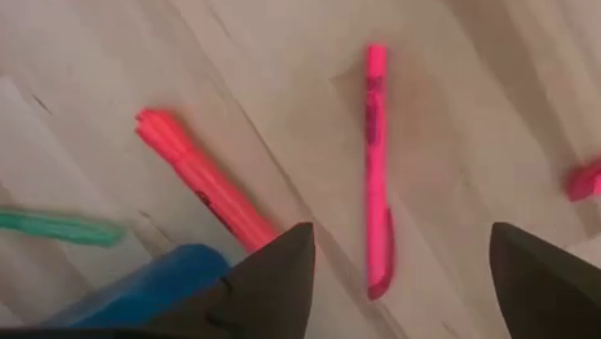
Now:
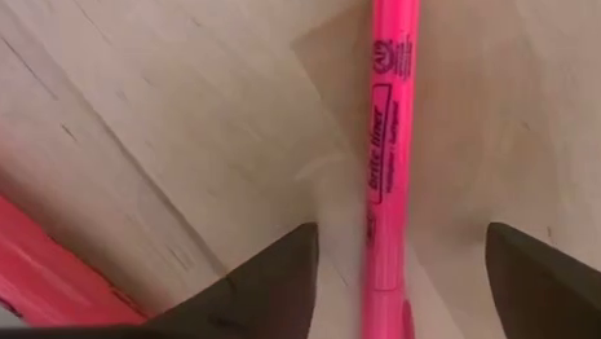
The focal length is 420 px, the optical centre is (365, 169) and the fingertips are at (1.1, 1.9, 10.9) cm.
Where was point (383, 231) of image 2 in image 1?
[374, 163]
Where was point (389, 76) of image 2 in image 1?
[373, 92]
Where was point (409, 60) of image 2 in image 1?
[381, 84]
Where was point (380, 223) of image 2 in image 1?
[373, 160]
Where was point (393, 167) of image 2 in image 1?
[377, 134]
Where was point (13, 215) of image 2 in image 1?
[207, 160]
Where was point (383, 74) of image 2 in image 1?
[370, 91]
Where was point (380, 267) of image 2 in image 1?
[374, 181]
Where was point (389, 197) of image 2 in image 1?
[377, 148]
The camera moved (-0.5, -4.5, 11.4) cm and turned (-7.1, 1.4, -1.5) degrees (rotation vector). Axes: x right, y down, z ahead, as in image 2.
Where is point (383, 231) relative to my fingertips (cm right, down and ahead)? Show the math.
Same point in image 1: (374, 163)
Lens distortion: small
Without the rotation = (374, 163) rotated by (7.1, -1.4, 1.5) degrees = (365, 111)
Parallax in y = 111 − 231 = -120 px
Pixels from centre = 111 − 169 = -58 px
Depth = (focal length × move down − pixels from centre × move ahead) / parallax = (420 × (-4.5) − (-58) × 11.4) / (-120) = (-1890 − (-661.2)) / (-120) = -1228.8 / (-120) = 10.2 cm
Right of the camera = (x − centre x) × depth / focal length = (383 − 365) × 10.2 / 420 = 0.4 cm
Down from the camera = (y − centre y) × depth / focal length = (231 − 169) × 10.2 / 420 = 1.5 cm
Offset = (right, down, depth) − fingertips = (0.4, 1.5, 10.2) − (1.1, 1.9, 10.9) = (-0.7, -0.4, -0.7) cm
Between the fingers? yes
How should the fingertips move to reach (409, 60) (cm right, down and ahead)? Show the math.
Same point in image 1: (381, 84)
Lens distortion: small
Without the rotation = (381, 84) rotated by (7.1, -1.4, 1.5) degrees = (374, 29)
Parallax in x = 374 − 409 = -35 px
Pixels from centre = 374 − 365 = 9 px
Depth = (focal length × move right − pixels from centre × move ahead) / parallax = (420 × (-0.5) − 9 × 11.4) / (-35) = (-210 − 102.6) / (-35) = -312.6 / (-35) = 8.9 cm
Right of the camera = (x − centre x) × depth / focal length = (409 − 365) × 8.9 / 420 = 0.9 cm
Down from the camera = (y − centre y) × depth / focal length = (60 − 169) × 8.9 / 420 = -2.3 cm
Offset = (right, down, depth) − fingertips = (0.9, -2.3, 8.9) − (1.1, 1.9, 10.9) = (-0.2, -4.2, -2.0) cm
Between the fingers? no
